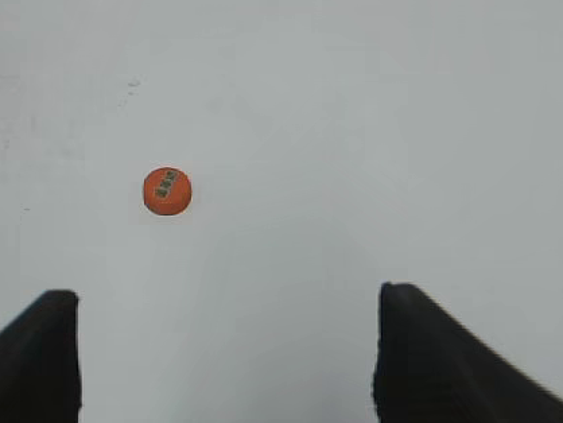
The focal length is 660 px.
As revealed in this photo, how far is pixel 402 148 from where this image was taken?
454 millimetres

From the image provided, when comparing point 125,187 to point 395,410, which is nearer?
point 395,410

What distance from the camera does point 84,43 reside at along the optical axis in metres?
0.478

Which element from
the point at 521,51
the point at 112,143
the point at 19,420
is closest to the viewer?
the point at 19,420

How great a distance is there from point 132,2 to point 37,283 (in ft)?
0.833

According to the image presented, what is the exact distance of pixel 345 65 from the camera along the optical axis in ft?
1.631

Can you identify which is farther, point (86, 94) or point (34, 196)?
point (86, 94)

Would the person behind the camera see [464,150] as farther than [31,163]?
Yes

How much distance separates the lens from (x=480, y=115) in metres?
0.482

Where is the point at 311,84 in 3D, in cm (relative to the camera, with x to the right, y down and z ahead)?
(2.2, -9.2, 48.0)

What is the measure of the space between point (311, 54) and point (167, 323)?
0.244 m

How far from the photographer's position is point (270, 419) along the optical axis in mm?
336

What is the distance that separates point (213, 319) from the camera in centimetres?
36.4

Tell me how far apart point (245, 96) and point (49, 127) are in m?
0.136

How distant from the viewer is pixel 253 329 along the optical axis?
0.363 m

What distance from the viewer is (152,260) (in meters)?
0.380

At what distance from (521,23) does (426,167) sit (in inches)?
7.36

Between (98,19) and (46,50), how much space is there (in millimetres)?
50

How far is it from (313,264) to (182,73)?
178mm

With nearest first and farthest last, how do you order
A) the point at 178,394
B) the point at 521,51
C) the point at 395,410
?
the point at 395,410 → the point at 178,394 → the point at 521,51

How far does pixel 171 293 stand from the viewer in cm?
36.9

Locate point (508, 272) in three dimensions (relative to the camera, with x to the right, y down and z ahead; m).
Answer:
(0.135, 0.036, 0.406)

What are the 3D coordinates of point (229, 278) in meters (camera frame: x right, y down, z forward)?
(-0.030, 0.038, 0.380)
